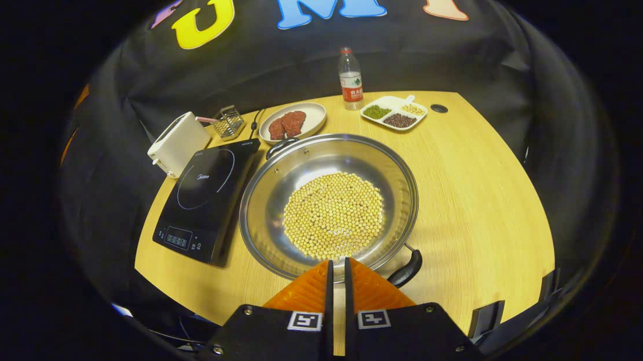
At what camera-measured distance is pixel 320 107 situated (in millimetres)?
535

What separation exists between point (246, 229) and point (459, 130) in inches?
21.20

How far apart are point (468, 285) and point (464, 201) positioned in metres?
0.17

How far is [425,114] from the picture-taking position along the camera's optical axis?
421 millimetres

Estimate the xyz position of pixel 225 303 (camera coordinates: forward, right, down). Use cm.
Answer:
(24.1, -18.9, 25.9)

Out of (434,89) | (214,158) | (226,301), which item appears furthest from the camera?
(434,89)

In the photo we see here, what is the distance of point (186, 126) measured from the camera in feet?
1.57

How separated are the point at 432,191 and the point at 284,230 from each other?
0.28m

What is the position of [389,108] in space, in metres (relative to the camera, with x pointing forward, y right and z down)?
(0.475, 0.192, -0.237)

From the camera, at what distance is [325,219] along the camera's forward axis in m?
0.30

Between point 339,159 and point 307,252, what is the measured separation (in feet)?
0.65

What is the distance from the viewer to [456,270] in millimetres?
197

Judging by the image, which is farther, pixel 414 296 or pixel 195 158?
pixel 195 158

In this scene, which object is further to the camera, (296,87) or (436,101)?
(296,87)

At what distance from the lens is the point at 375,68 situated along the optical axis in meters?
0.49

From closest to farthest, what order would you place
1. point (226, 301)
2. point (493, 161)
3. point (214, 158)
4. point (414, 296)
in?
point (414, 296)
point (226, 301)
point (493, 161)
point (214, 158)

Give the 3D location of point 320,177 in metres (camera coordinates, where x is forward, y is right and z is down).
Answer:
(0.351, -0.002, -0.006)

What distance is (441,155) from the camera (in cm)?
34.1

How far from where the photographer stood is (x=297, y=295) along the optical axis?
88 millimetres

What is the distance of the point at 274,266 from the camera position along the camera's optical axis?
0.718ft

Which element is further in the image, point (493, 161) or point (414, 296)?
point (493, 161)

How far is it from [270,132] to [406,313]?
0.55 metres

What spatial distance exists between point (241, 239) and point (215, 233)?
0.06 meters
